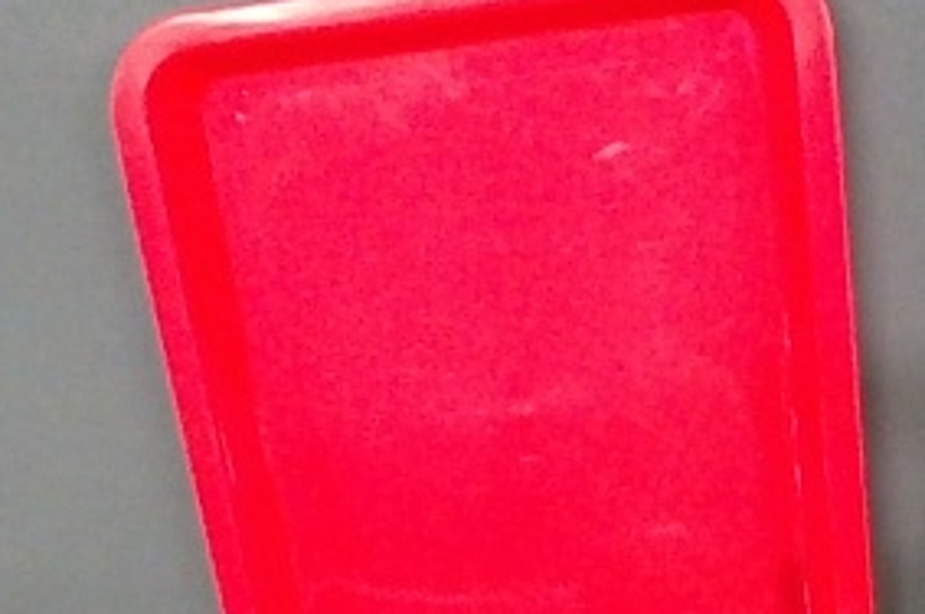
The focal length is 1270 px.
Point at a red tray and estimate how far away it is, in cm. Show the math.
Position in the image: (495, 236)
Opposite edges: (187, 442), (854, 346)
Size in pixels = √((854 − 187)² + (442 − 346)²) = 674 px
Actual size ≈ 26.5 cm
Distance from the camera = focal length × actual size / size in pixels = 1270 × 26.5 / 674 = 49.9 cm
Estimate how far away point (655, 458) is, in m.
0.516
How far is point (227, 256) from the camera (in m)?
0.506
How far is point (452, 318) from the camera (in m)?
0.506
